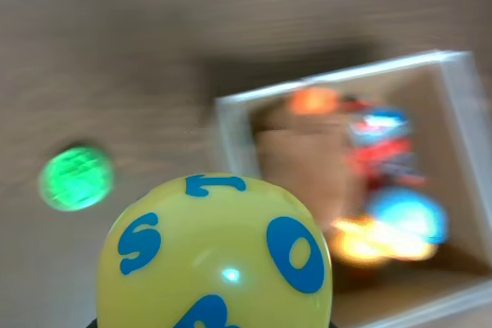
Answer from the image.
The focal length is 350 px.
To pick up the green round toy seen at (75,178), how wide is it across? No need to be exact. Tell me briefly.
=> The estimated width of the green round toy seen at (75,178) is 0.07 meters.
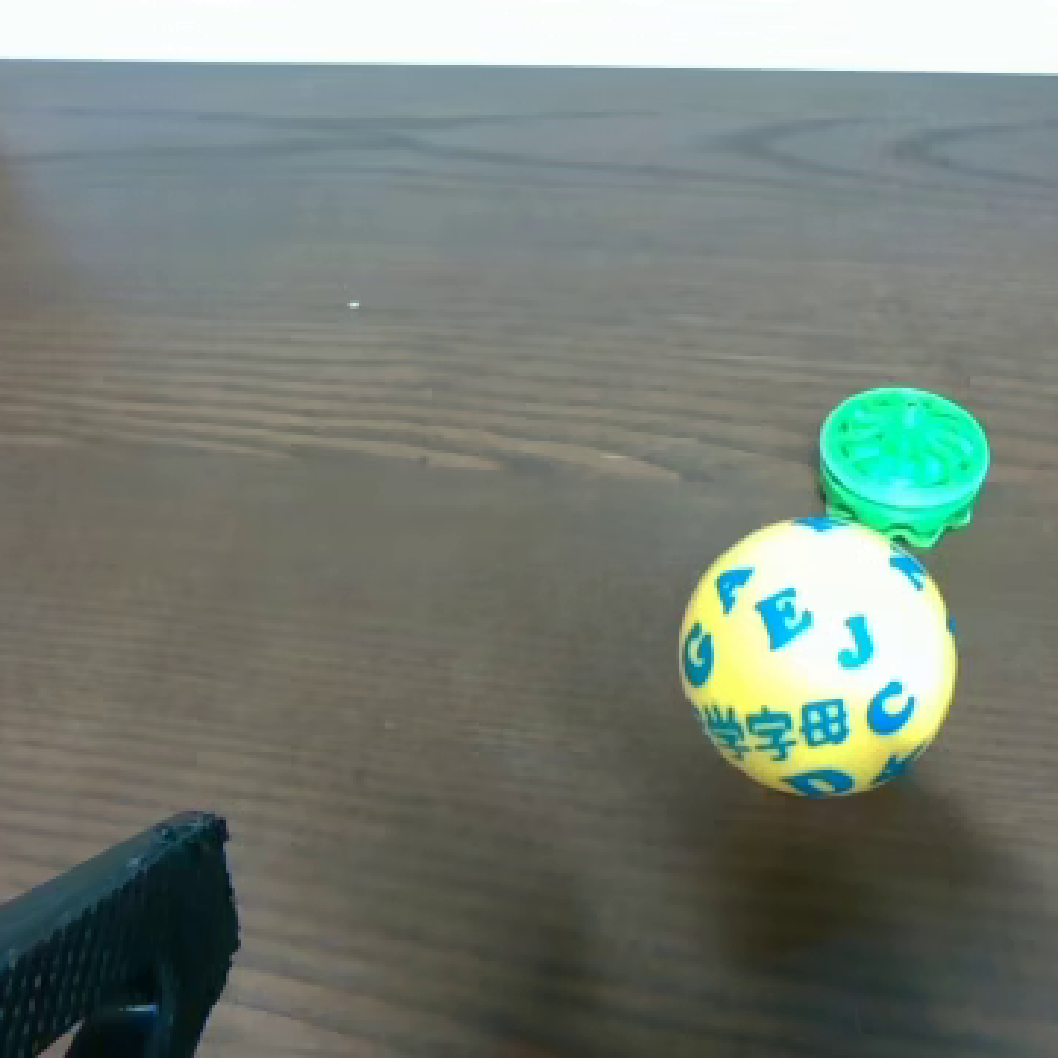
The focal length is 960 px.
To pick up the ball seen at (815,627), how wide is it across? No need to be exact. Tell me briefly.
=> The estimated width of the ball seen at (815,627) is 0.06 meters.
